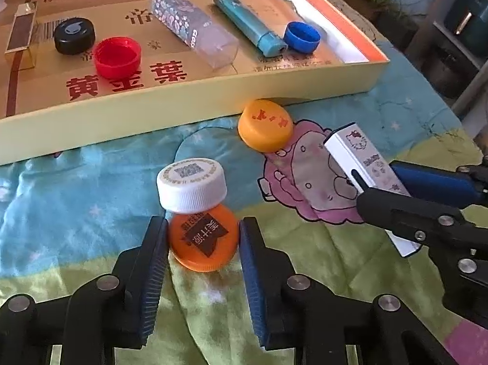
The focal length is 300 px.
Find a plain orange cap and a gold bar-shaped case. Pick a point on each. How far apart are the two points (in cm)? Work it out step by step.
Plain orange cap: pixel (264, 124), depth ≈ 16.1 cm
Gold bar-shaped case: pixel (21, 42), depth ≈ 16.2 cm
Offset across the image ≈ 16.4 cm
Depth offset = 16.2 − 16.1 = 0.1 cm
Distance = √(offset across the image² + depth offset²) = √(16.4² + 0.1²) = 16.4 cm
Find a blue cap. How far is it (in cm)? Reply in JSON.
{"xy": [301, 37], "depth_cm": 24.0}
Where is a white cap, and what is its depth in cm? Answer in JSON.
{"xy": [191, 184], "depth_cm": 12.1}
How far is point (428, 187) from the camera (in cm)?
12.9
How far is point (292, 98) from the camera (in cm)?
18.6
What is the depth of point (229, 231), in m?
0.12
